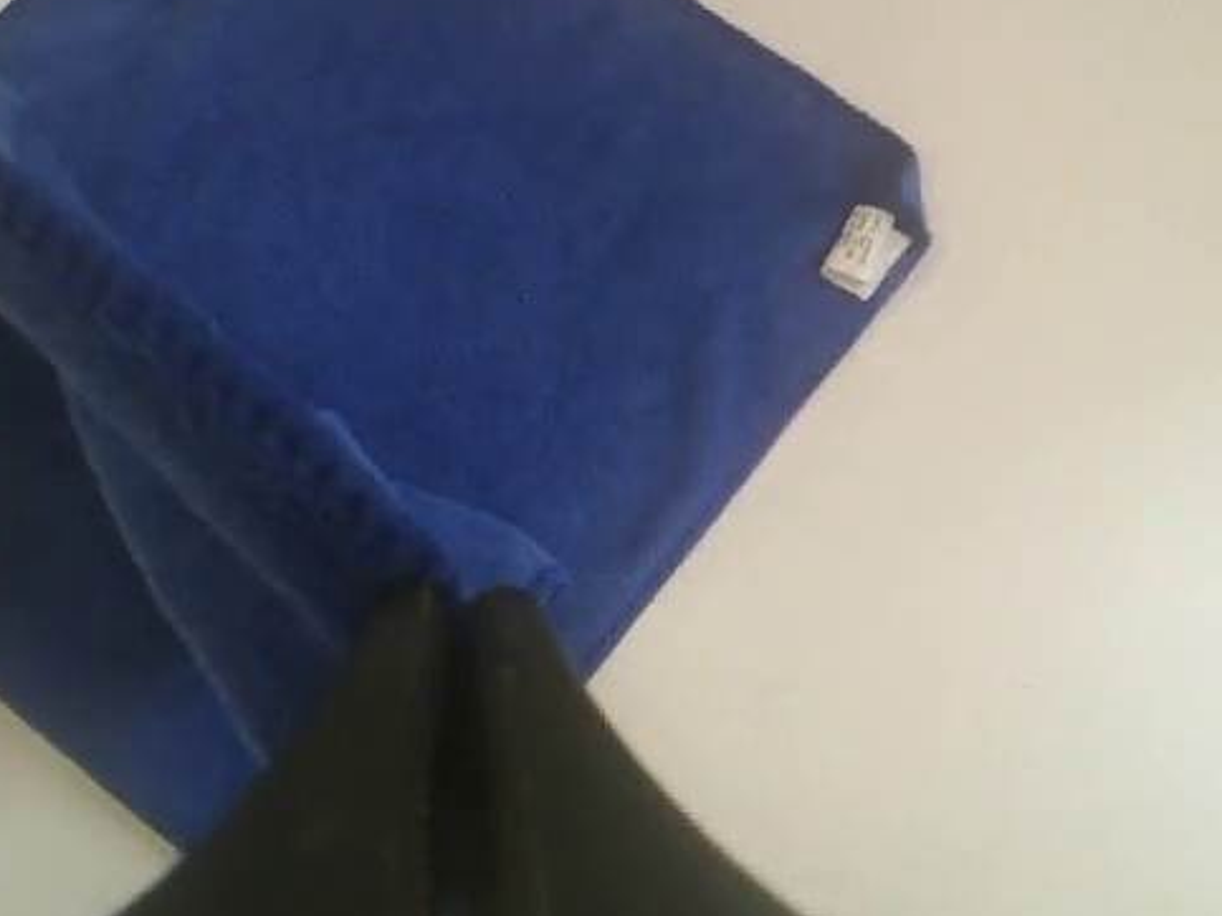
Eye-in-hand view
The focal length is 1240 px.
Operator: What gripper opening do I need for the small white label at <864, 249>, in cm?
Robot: 1.9 centimetres.
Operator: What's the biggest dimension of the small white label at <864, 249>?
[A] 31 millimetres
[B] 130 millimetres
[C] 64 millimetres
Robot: A
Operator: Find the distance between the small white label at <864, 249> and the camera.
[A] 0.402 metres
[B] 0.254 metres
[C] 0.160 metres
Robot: A
